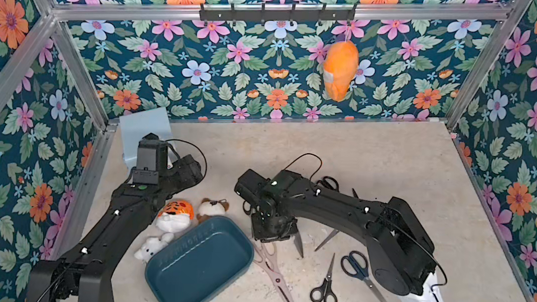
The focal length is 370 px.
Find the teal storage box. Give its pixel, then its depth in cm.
(189, 271), 90.8 cm
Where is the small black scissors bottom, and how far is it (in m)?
(326, 292), 0.866 m
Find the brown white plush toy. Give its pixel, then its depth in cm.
(208, 208), 98.5 cm
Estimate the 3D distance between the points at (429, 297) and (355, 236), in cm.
15.3
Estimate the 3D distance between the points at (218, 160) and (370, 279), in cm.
55.4
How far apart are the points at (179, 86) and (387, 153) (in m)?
0.689
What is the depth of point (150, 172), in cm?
69.6
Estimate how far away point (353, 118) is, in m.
1.262
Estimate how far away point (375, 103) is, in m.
1.211
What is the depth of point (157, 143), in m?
0.724
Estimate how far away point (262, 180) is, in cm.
77.2
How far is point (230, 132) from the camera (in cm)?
121.4
